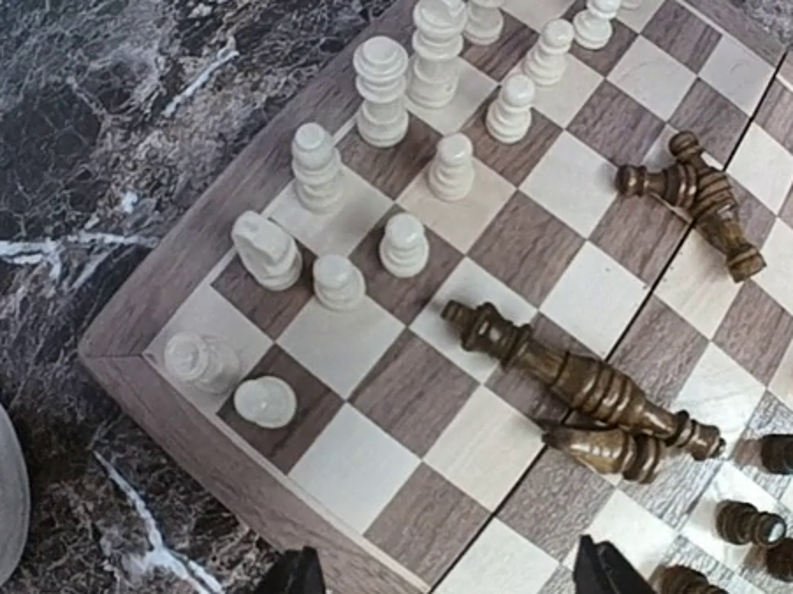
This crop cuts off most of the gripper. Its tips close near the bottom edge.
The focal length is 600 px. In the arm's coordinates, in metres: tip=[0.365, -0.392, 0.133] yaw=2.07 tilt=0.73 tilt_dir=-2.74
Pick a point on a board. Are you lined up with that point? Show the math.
Board: at (412, 468)
Spot straight below the gripper: (422, 515)
Offset right in the picture ≈ -0.003 m
Offset up in the picture ≈ 0.015 m
Picture right, in the arm's axes = (cos(yaw), sin(yaw)) = (cos(2.07), sin(2.07)) = (-0.479, 0.878)
Picture up, in the arm's axes = (-sin(yaw), cos(yaw)) = (-0.878, -0.479)
Move = offset right × picture right + offset up × picture up = -0.003 × (-0.479, 0.878) + 0.015 × (-0.878, -0.479) = (-0.012, -0.010) m
Target = tip + move = (0.365, -0.392) + (-0.012, -0.010) = (0.353, -0.402) m
Distance to move = √((-0.012)² + (-0.010)²) = 0.016 m
Lined up (within 0.02 m)? 0.016 < 0.02, so yes
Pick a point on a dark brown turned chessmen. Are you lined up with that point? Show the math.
Dark brown turned chessmen: at (792, 561)
Spot straight below the gripper: (422, 515)
Offset right in the picture ≈ 0.128 m
Offset up in the picture ≈ -0.029 m
Picture right, in the arm's axes = (cos(yaw), sin(yaw)) = (cos(2.07), sin(2.07)) = (-0.479, 0.878)
Picture up, in the arm's axes = (-sin(yaw), cos(yaw)) = (-0.878, -0.479)
Move = offset right × picture right + offset up × picture up = 0.128 × (-0.479, 0.878) + (-0.029) × (-0.878, -0.479) = (-0.036, 0.126) m
Target = tip + move = (0.365, -0.392) + (-0.036, 0.126) = (0.329, -0.266) m
Distance to move = √((-0.036)² + 0.126²) = 0.131 m
Lined up (within 0.02 m)? 0.131 ≥ 0.02, so no
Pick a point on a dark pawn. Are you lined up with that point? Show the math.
Dark pawn: at (741, 524)
Spot straight below the gripper: (422, 515)
Offset right in the picture ≈ 0.105 m
Offset up in the picture ≈ -0.012 m
Picture right, in the arm's axes = (cos(yaw), sin(yaw)) = (cos(2.07), sin(2.07)) = (-0.479, 0.878)
Picture up, in the arm's axes = (-sin(yaw), cos(yaw)) = (-0.878, -0.479)
Move = offset right × picture right + offset up × picture up = 0.105 × (-0.479, 0.878) + (-0.012) × (-0.878, -0.479) = (-0.040, 0.098) m
Target = tip + move = (0.365, -0.392) + (-0.040, 0.098) = (0.325, -0.294) m
Distance to move = √((-0.040)² + 0.098²) = 0.106 m
Lined up (within 0.02 m)? 0.106 ≥ 0.02, so no
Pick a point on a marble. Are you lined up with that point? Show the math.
Marble: at (85, 72)
Spot straight below the gripper: (422, 515)
Offset right in the picture ≈ -0.154 m
Offset up in the picture ≈ 0.177 m
Picture right, in the arm's axes = (cos(yaw), sin(yaw)) = (cos(2.07), sin(2.07)) = (-0.479, 0.878)
Picture up, in the arm's axes = (-sin(yaw), cos(yaw)) = (-0.878, -0.479)
Move = offset right × picture right + offset up × picture up = -0.154 × (-0.479, 0.878) + 0.177 × (-0.878, -0.479) = (-0.082, -0.220) m
Target = tip + move = (0.365, -0.392) + (-0.082, -0.220) = (0.283, -0.612) m
Distance to move = √((-0.082)² + (-0.220)²) = 0.235 m
Lined up (within 0.02 m)? 0.235 ≥ 0.02, so no
